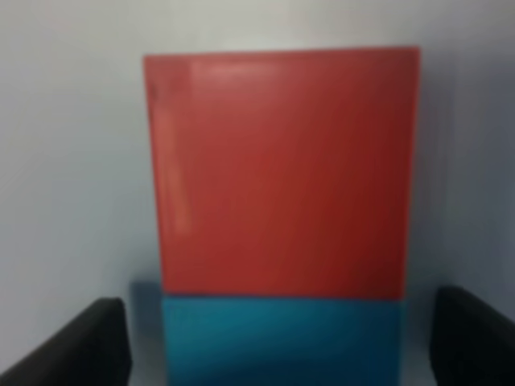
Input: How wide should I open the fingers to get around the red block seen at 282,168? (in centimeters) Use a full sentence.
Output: In reality, the red block seen at 282,168 is 4.5 cm wide.
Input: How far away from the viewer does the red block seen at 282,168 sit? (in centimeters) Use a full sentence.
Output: The estimated depth of the red block seen at 282,168 from the camera is 8.6 cm.
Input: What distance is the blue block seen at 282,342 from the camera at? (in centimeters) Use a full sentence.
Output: In camera coordinates, the blue block seen at 282,342 has a depth of 9.6 cm.
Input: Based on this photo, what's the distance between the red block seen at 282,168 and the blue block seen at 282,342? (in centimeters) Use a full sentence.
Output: The real-world distance between the red block seen at 282,168 and the blue block seen at 282,342 is approximately 3.6 cm.
